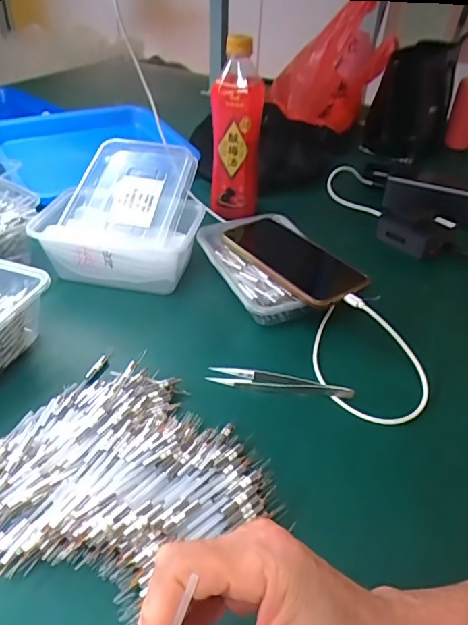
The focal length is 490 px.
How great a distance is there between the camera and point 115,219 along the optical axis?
1.837 ft

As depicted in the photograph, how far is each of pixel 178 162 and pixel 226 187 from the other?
0.076 meters

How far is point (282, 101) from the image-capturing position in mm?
977

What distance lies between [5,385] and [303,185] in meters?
0.536

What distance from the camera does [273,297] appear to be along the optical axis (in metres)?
0.494

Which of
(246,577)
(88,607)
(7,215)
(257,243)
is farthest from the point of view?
(257,243)

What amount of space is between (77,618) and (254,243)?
530 mm

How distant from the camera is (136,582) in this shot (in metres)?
0.292

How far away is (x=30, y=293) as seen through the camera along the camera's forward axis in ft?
1.409

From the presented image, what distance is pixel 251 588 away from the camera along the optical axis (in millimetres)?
190

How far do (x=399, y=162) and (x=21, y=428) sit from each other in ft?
2.575

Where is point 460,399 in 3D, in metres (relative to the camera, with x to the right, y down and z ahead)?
(0.210, 0.081, 0.453)

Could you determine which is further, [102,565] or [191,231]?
[191,231]

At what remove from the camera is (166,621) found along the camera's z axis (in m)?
0.189

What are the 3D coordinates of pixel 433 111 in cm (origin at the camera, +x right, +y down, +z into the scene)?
(37.3, -37.6, 91.5)

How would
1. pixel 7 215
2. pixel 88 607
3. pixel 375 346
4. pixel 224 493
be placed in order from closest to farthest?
pixel 88 607 → pixel 224 493 → pixel 375 346 → pixel 7 215

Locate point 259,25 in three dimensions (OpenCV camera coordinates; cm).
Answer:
(12.9, -146.6, 250.2)

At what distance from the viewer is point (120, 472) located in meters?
0.330

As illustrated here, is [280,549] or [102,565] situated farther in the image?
[102,565]

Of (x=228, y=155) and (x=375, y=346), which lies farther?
(x=228, y=155)

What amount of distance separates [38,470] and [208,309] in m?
0.249

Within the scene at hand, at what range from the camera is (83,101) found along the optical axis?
4.250ft

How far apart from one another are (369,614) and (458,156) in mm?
963
